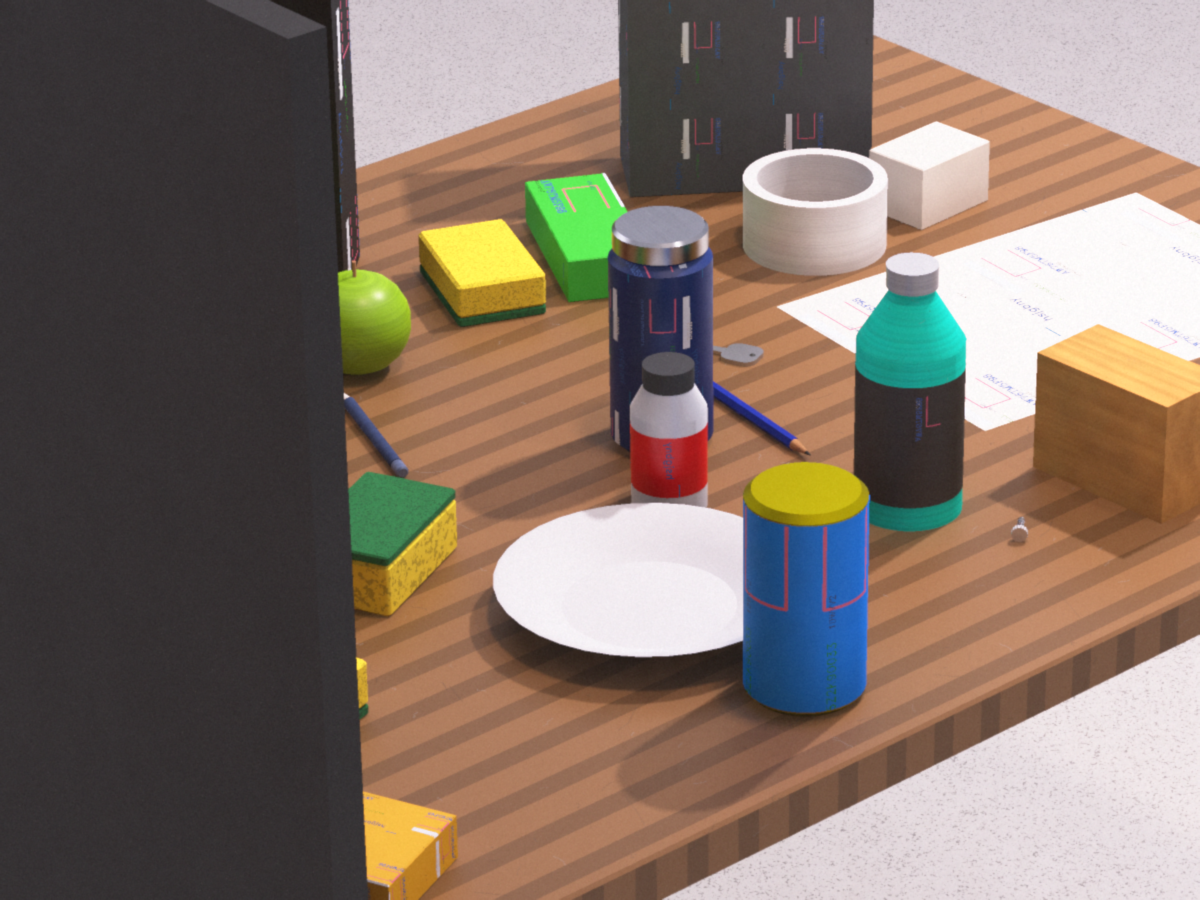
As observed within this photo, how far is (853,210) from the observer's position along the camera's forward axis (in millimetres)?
2739

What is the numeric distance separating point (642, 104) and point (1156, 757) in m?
0.96

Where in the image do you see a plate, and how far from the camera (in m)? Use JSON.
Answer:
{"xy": [629, 580], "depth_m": 2.397}

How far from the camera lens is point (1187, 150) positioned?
4639mm

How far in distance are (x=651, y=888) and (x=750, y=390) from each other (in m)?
0.52

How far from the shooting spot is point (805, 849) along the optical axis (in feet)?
11.25

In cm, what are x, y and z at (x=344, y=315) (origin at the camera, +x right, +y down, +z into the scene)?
(-15.5, -8.2, 260.0)

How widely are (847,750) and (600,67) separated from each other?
106.21 inches

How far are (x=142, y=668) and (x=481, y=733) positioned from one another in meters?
0.25

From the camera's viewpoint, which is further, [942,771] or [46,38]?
[942,771]

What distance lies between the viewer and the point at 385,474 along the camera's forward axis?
252.2 centimetres

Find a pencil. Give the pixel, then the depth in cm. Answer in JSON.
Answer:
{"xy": [758, 419], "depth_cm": 256.2}

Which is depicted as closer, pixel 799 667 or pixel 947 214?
pixel 799 667

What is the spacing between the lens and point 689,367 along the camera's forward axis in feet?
8.00

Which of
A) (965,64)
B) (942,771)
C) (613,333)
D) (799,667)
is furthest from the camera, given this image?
(965,64)

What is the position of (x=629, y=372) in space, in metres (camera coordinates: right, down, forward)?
(0.017, -0.045, 2.507)

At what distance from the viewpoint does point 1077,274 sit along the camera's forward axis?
9.018ft

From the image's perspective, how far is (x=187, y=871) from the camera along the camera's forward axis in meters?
2.10

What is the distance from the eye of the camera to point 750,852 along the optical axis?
2.20 meters
